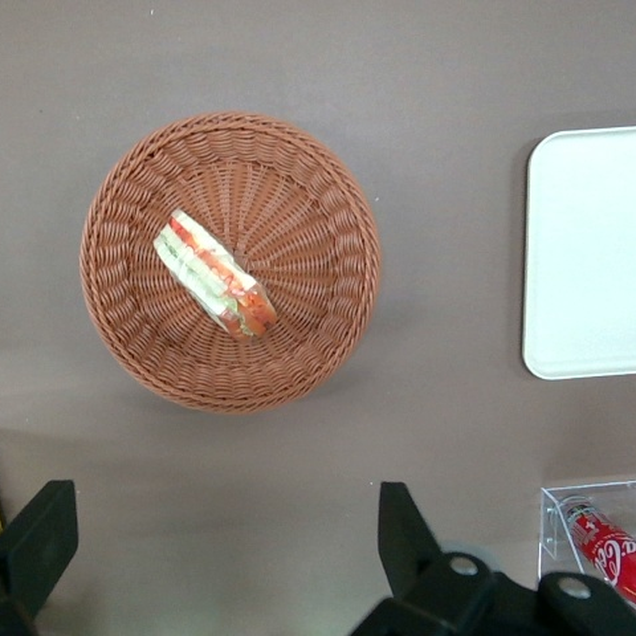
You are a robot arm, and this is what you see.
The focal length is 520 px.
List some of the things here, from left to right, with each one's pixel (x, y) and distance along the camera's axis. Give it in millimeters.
- wrapped sandwich: [208, 272]; 454 mm
- brown wicker basket: [290, 212]; 531 mm

